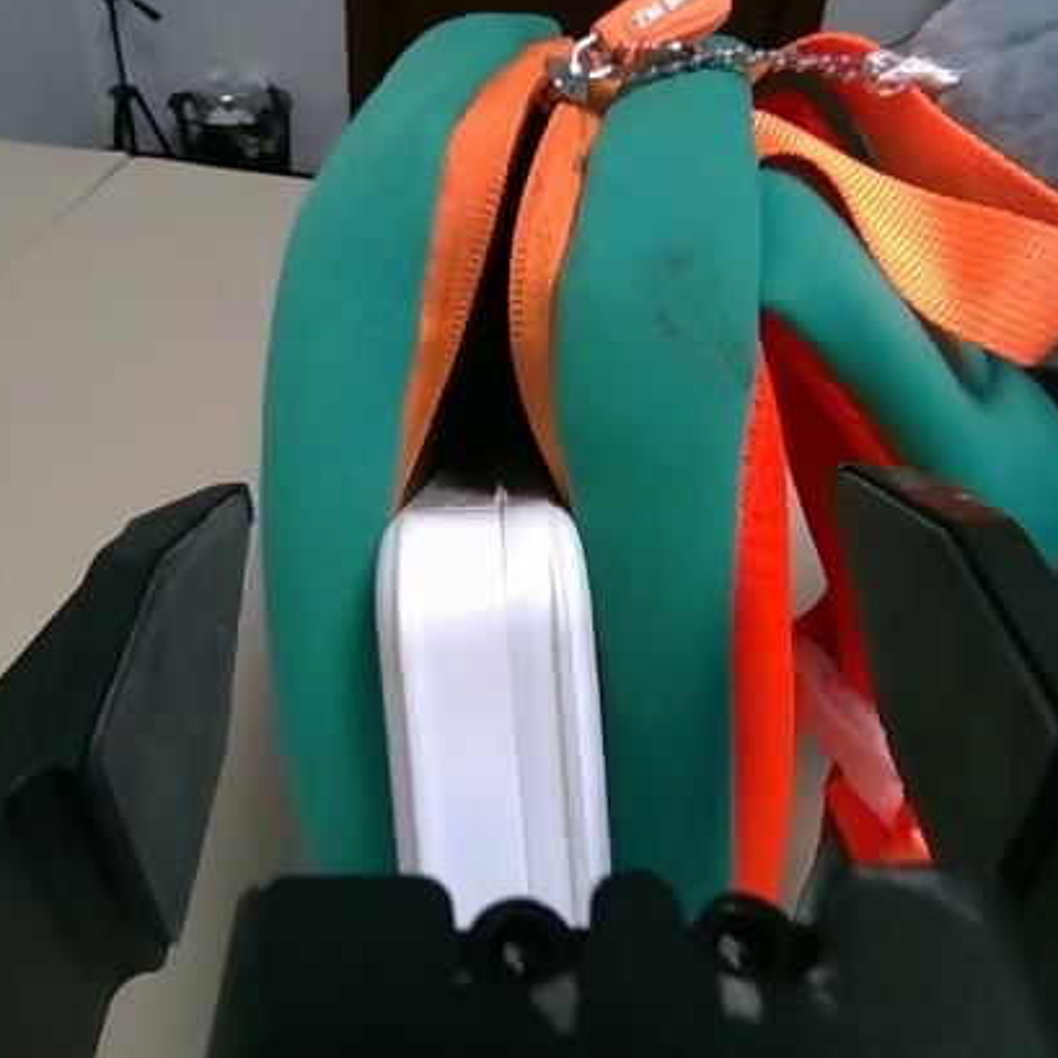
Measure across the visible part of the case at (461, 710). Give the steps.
Actual span ≈ 2.9 cm
Edge pixels: (387, 717), (598, 699)
Apparent span = √((598 - 387)² + (717 - 699)²) = 212 px
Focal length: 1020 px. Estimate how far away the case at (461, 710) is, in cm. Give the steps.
Distance from the camera = focal length · actual span / apparent span = 1020 · 2.9 / 212 = 14.0 cm
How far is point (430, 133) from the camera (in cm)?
15.2
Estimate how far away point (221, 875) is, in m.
0.319
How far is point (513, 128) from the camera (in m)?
0.154
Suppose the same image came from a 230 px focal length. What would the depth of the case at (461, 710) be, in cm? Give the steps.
Distance from the camera = focal length · actual span / apparent span = 230 · 2.9 / 212 = 3.1 cm
